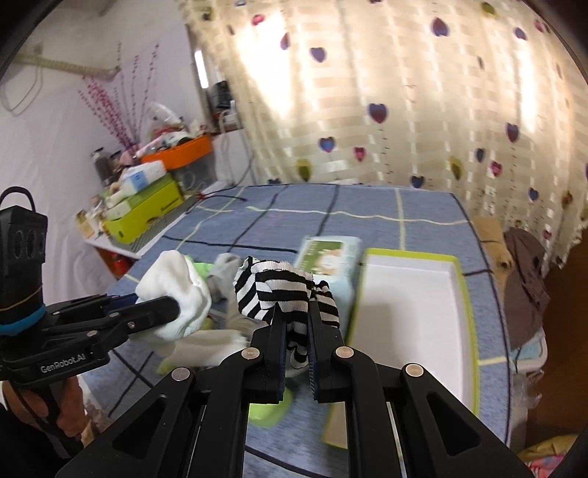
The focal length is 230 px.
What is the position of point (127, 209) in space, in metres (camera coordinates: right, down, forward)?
(-0.511, -0.126, 0.555)

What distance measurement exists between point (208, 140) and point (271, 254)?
2.063 ft

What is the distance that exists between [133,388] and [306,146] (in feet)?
2.30

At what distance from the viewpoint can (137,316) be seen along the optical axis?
11.7cm

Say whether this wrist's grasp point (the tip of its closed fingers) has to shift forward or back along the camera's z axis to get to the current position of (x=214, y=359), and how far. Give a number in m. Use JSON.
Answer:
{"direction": "forward", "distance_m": 0.097}

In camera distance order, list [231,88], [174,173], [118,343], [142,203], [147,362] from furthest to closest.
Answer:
[174,173] → [142,203] → [231,88] → [147,362] → [118,343]

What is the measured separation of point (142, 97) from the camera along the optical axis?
66.6 cm

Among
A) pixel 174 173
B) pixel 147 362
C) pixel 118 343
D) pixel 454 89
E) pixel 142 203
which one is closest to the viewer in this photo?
pixel 118 343

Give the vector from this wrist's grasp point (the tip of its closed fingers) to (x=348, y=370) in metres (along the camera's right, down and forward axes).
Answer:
(0.018, 0.006, -0.059)

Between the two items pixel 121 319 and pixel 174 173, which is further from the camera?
pixel 174 173

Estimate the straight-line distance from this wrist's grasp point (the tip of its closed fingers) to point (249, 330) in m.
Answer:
0.16

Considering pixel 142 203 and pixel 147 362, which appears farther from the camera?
pixel 142 203

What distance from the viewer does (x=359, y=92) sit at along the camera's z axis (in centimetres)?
51.5

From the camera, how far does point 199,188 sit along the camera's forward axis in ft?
2.71

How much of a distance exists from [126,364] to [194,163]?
74.4cm

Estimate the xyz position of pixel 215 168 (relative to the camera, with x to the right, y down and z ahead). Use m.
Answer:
(-0.331, -0.345, 0.883)

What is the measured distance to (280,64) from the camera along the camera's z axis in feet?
1.59

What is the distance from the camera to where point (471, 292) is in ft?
0.86

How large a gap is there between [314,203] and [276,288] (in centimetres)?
47.6

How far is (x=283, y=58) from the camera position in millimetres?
472

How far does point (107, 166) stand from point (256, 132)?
2.957ft

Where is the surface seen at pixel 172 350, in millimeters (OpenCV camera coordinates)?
(-96, 80, 149)

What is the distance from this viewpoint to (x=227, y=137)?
77.5cm

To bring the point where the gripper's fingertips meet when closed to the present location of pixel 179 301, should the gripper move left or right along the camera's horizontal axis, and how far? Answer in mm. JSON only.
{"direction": "left", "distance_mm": 81}

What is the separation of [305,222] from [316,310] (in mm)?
399

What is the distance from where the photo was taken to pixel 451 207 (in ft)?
1.45

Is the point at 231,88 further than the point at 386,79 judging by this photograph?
Yes
